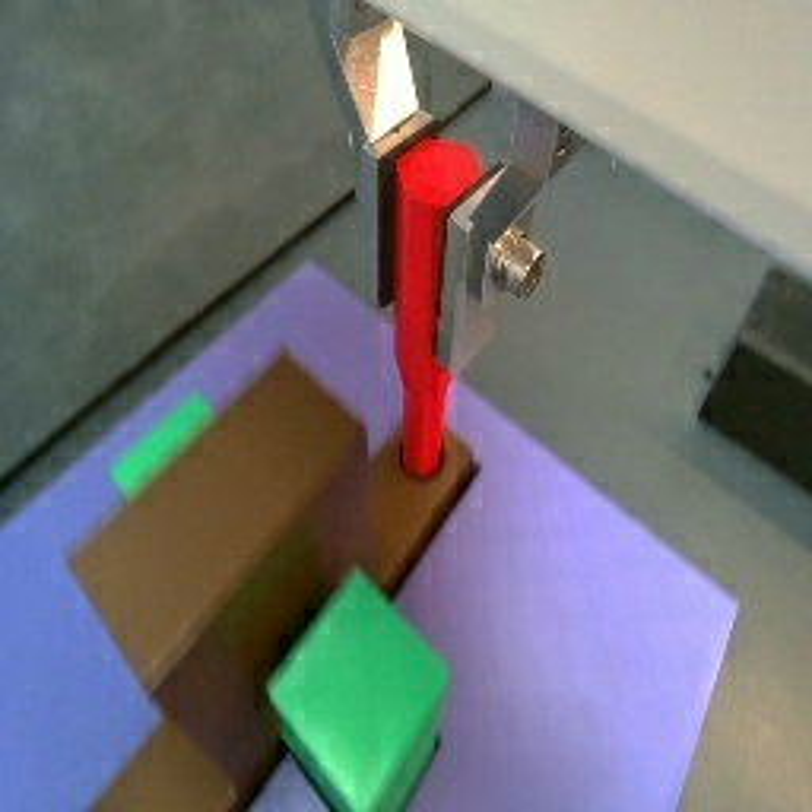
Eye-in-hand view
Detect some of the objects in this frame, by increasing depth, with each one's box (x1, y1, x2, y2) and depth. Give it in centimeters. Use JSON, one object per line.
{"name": "brown block", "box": [73, 358, 371, 799], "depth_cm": 9.9}
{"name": "green block", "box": [266, 571, 450, 812], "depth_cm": 11.0}
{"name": "brown block", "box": [95, 717, 235, 812], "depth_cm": 14.5}
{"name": "green block", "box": [111, 393, 213, 501], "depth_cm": 14.9}
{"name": "purple board", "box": [0, 266, 736, 812], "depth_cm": 17.0}
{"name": "brown block", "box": [371, 435, 476, 593], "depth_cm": 18.6}
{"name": "black block", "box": [701, 270, 812, 488], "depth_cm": 25.7}

